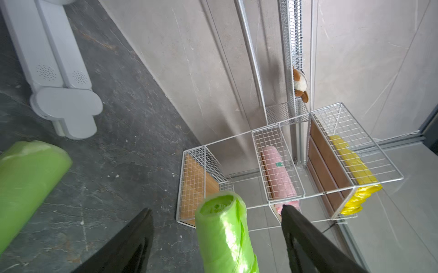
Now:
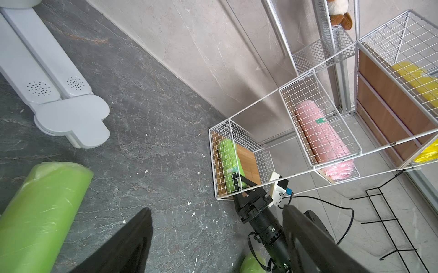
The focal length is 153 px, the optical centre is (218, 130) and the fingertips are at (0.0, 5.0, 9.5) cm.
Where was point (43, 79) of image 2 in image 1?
[52, 66]
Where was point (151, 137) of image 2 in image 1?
[130, 144]
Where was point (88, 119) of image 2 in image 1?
[81, 111]
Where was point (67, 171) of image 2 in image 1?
[52, 154]
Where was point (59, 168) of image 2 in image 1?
[47, 149]
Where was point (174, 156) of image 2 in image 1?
[146, 168]
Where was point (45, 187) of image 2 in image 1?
[28, 164]
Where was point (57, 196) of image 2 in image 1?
[36, 176]
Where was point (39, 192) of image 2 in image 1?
[20, 168]
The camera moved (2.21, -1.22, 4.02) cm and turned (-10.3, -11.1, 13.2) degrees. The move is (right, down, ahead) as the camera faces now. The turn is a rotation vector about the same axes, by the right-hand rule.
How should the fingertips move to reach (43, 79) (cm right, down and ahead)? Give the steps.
In image 1: (52, 66)
Lens distortion: small
Without the rotation = (52, 66) rotated by (10.3, 11.1, -13.2) degrees = (87, 80)
Shift in x = 87 - 43 = 44 px
Pixels from centre = 87 - 218 = -131 px
Depth = (focal length × move right - pixels from centre × move ahead) / shift = (153 × 2.21 - (-131) × 4.02) / 44 = (338.13 - (-526.62)) / 44 = 864.75 / 44 = 19.7 cm
Right of the camera ≈ -22.6 cm
Down from the camera ≈ -6.1 cm
Offset = (right, down, depth) - fingertips = (-22.6, -6.1, 19.7) - (0.0, 5.0, 9.5) = (-22.6, -11.1, 10.2) cm
Would the fingertips close on that exact spot? no
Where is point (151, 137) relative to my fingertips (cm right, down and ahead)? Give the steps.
In image 1: (130, 144)
Lens distortion: small
Without the rotation = (130, 144) rotated by (10.3, 11.1, -13.2) degrees = (168, 131)
Shift in x = 168 - 151 = 17 px
Pixels from centre = 168 - 218 = -50 px
Depth = (focal length × move right - pixels from centre × move ahead) / shift = (153 × 2.21 - (-50) × 4.02) / 17 = (338.13 - (-201)) / 17 = 539.13 / 17 = 31.7 cm
Right of the camera ≈ -14.0 cm
Down from the camera ≈ 1.3 cm
Offset = (right, down, depth) - fingertips = (-14.0, 1.3, 31.7) - (0.0, 5.0, 9.5) = (-14.0, -3.7, 22.2) cm
Would the fingertips close on that exact spot? no
